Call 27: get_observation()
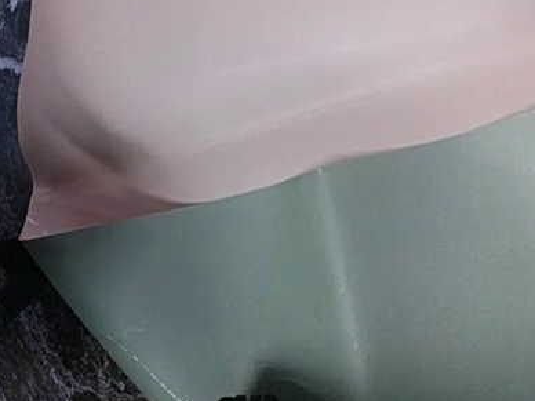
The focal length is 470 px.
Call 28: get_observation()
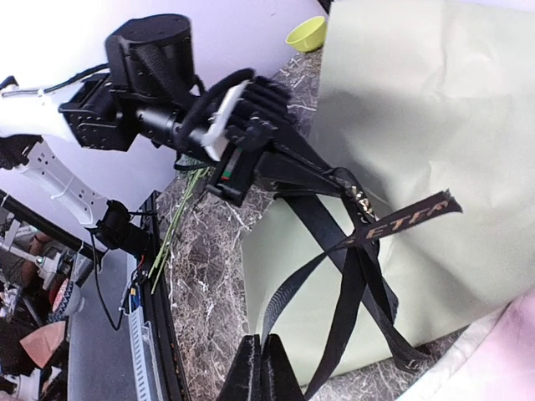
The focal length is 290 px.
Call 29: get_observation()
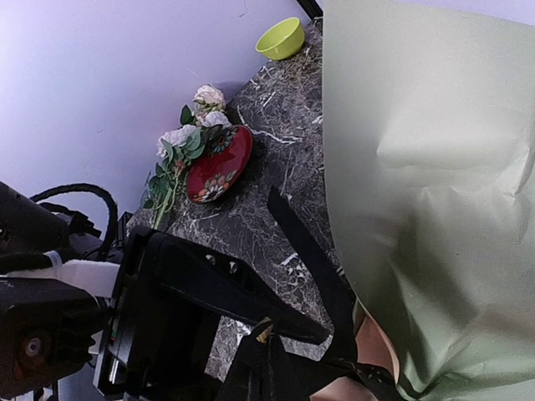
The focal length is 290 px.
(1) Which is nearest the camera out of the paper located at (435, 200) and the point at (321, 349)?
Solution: the paper located at (435, 200)
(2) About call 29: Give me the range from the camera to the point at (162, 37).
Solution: 528 mm
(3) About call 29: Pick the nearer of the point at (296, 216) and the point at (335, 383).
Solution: the point at (335, 383)
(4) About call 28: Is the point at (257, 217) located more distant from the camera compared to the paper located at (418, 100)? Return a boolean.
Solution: true
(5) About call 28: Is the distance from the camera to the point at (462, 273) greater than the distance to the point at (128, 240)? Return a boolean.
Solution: false
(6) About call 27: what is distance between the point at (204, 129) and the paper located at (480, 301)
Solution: 66 mm
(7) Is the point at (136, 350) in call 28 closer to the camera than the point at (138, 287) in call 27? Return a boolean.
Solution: false
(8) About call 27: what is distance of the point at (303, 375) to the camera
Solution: 90 mm
